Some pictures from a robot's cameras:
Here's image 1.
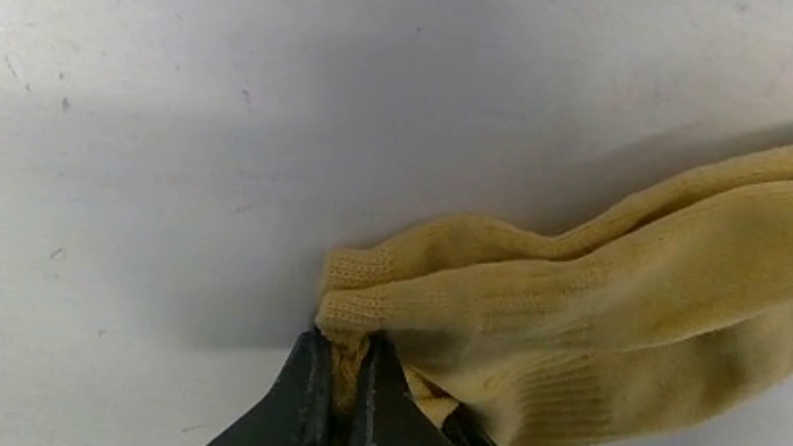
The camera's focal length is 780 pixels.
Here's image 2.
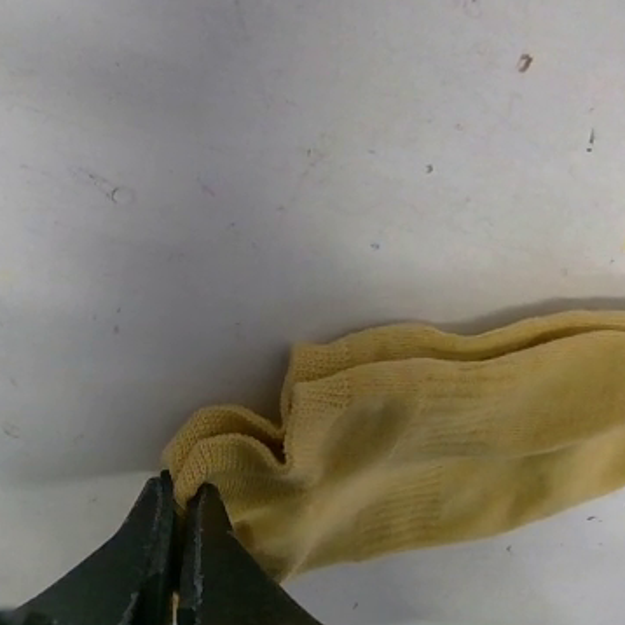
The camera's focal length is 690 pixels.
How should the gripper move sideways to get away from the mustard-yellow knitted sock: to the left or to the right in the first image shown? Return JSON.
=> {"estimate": "left"}
